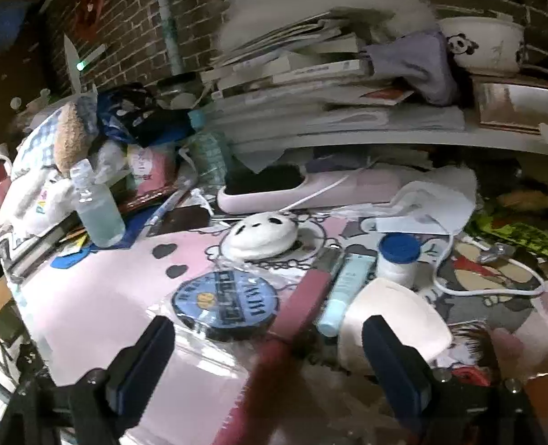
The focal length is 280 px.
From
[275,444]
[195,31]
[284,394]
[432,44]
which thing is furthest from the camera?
[195,31]

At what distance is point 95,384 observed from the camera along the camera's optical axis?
60 mm

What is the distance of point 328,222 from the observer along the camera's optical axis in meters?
0.267

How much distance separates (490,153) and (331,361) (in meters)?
0.310

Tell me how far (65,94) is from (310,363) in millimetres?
1747

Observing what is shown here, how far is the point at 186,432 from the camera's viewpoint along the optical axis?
4.60 inches

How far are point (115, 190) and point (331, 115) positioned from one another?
0.307 metres

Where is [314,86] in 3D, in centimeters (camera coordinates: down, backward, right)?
(-16.3, -30.0, 4.9)

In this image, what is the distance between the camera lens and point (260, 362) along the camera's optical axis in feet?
0.454

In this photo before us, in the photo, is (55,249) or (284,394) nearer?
(284,394)

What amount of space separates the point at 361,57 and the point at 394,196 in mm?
166

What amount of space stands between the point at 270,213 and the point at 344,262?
7.6 cm

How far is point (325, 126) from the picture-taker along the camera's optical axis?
0.268 metres

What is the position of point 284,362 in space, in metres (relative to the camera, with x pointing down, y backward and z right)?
(0.078, -0.140, 0.006)

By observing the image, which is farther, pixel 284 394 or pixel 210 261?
pixel 210 261

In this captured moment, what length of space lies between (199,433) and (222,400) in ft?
0.083

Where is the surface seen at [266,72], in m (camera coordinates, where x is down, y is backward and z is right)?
(-0.203, -0.334, -0.009)

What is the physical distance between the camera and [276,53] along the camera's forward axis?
30.6 cm

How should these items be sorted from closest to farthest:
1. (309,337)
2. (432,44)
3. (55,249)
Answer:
(309,337)
(432,44)
(55,249)

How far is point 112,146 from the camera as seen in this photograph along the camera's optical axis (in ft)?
1.124

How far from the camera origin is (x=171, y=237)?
0.949 feet

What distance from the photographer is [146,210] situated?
1.150ft

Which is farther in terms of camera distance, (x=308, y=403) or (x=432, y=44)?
(x=432, y=44)
